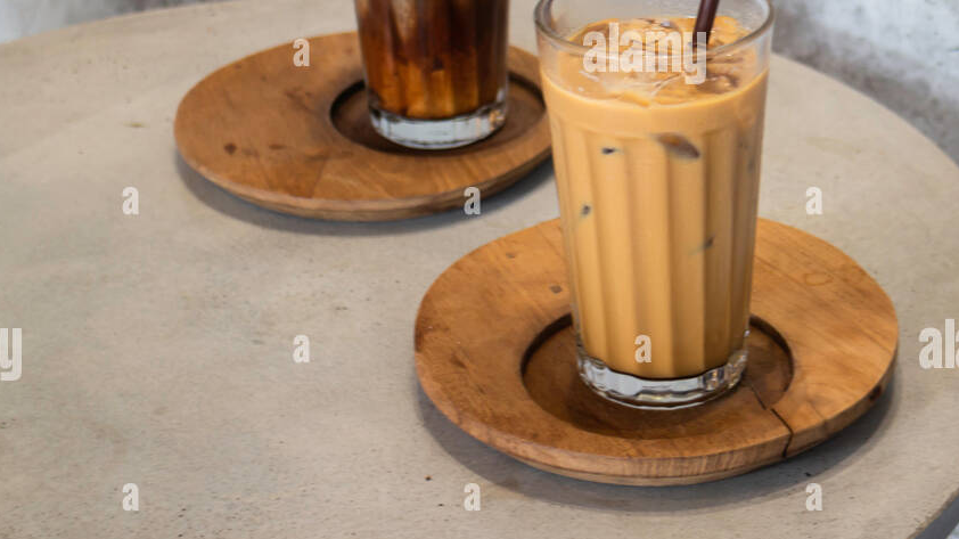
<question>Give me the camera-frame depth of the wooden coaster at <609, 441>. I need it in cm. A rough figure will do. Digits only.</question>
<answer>69</answer>
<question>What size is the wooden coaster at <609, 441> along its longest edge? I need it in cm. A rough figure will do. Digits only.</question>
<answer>17</answer>
